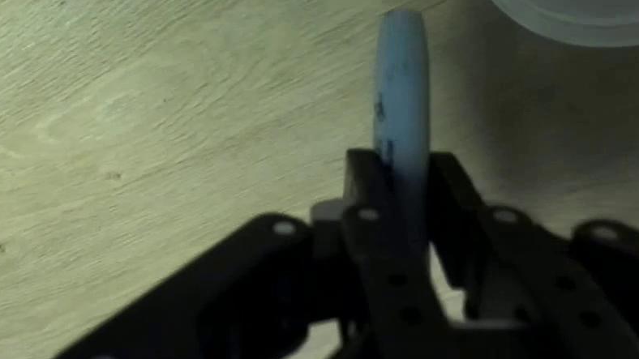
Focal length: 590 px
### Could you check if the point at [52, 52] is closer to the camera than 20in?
yes

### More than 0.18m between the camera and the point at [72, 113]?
yes

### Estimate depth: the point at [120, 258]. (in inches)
approx. 16.6in

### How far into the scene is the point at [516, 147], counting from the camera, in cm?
approx. 33.4cm

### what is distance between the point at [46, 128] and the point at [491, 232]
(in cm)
approx. 30.8cm

